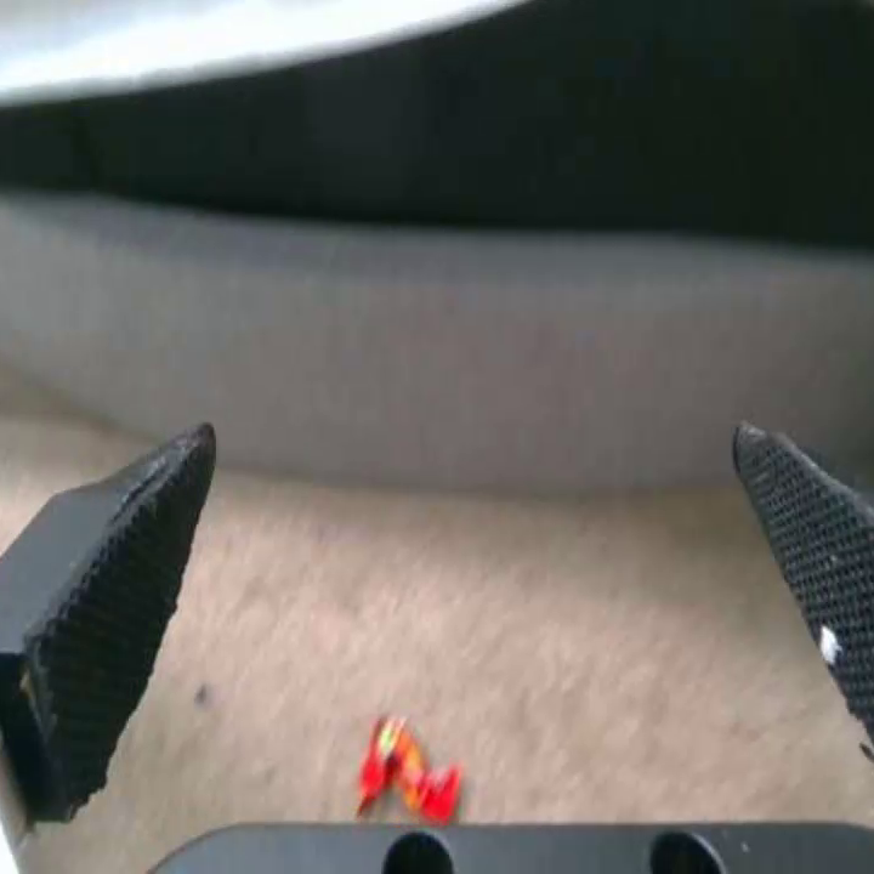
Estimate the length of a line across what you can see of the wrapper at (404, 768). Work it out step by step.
Actual size ≈ 7.3 cm
Endpoints: (362, 763), (462, 777)
Apparent size = √((462 − 362)² + (777 − 763)²) = 101 px
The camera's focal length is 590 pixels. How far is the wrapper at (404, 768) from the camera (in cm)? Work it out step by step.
Distance from the camera = focal length × actual size / apparent size = 590 × 7.3 / 101 = 42.6 cm
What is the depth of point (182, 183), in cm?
37.2
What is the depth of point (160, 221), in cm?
39.5
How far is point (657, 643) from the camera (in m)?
0.480
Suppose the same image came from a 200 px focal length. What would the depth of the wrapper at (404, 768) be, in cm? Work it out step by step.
Distance from the camera = focal length × actual size / apparent size = 200 × 7.3 / 101 = 14.5 cm
